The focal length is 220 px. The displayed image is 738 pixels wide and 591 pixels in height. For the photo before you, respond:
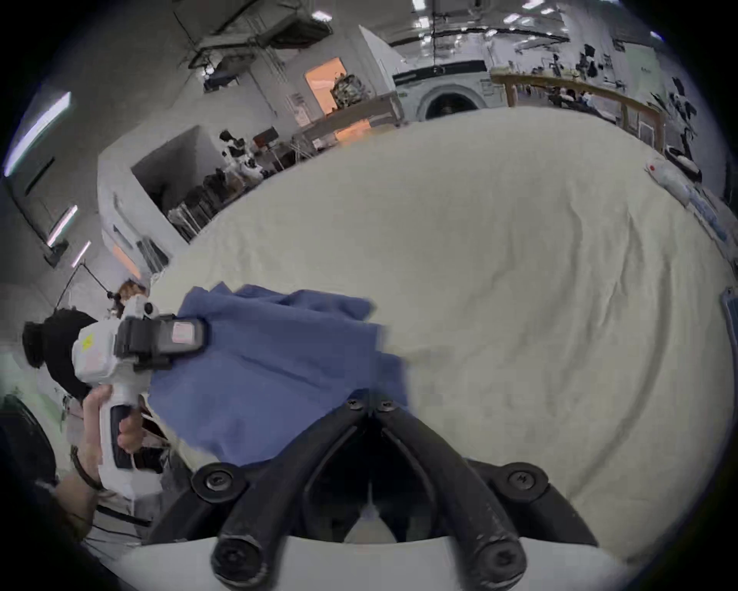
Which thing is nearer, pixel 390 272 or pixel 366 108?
pixel 390 272

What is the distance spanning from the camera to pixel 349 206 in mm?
338

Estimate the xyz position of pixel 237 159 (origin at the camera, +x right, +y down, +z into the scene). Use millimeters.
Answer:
(-2322, -2395, 2917)

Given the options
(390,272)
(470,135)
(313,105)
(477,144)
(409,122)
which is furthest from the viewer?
(313,105)

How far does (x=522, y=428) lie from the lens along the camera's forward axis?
0.300ft

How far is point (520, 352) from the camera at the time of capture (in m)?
0.120

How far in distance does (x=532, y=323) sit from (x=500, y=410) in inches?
2.56

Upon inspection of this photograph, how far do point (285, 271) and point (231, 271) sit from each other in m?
0.187

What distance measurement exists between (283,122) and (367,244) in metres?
6.777

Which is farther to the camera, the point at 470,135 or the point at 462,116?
the point at 462,116

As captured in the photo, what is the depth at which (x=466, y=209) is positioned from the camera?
0.223m

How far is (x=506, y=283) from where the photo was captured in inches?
6.00

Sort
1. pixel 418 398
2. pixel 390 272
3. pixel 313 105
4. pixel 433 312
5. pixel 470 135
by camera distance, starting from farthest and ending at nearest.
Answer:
1. pixel 313 105
2. pixel 470 135
3. pixel 390 272
4. pixel 433 312
5. pixel 418 398

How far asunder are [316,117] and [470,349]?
7.202m

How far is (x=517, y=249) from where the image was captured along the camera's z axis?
0.165 metres

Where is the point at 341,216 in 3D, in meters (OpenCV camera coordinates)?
(-0.043, -0.124, 0.326)

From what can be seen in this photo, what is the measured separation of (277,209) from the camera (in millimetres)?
505

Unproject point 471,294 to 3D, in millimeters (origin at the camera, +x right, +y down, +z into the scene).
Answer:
(81, -1, 161)

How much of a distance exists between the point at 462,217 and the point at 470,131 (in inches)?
16.59

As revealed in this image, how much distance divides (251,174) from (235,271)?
13.170 feet

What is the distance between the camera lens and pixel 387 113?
1.197 meters

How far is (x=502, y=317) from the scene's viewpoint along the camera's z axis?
139 mm

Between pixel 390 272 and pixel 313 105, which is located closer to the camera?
pixel 390 272
